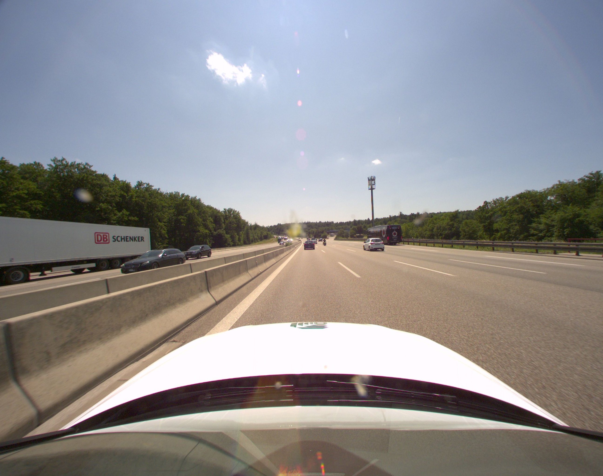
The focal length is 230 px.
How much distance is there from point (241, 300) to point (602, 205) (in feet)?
386

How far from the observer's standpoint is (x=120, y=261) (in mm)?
21178

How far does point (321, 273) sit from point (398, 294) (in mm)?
4748

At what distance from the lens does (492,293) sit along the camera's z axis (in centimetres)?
631

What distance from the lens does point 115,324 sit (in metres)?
2.78

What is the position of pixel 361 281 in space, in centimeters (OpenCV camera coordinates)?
(209, 167, 849)

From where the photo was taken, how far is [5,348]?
181 centimetres

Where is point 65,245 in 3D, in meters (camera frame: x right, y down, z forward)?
(-17.42, 0.63, 16.34)

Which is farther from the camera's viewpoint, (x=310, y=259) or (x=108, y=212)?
(x=108, y=212)

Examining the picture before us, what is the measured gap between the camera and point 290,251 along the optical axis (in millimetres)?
30785

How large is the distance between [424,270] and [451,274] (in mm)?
1871

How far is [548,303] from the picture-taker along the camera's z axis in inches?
205

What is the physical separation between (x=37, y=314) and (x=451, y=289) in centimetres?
928

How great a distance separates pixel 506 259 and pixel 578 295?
11658 mm

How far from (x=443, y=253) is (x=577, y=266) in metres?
10.5

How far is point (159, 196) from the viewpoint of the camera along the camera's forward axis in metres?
68.9

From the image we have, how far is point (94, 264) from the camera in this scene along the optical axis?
18693mm

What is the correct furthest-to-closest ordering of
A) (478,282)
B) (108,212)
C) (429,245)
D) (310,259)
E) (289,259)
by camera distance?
1. (108,212)
2. (429,245)
3. (289,259)
4. (310,259)
5. (478,282)

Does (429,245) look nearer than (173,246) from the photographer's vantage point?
Yes

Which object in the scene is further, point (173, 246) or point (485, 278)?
point (173, 246)

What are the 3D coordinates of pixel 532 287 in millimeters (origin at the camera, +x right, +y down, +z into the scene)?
(6899, 1521, 6852)

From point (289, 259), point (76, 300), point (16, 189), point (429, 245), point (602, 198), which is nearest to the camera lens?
point (76, 300)

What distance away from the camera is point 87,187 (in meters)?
51.2
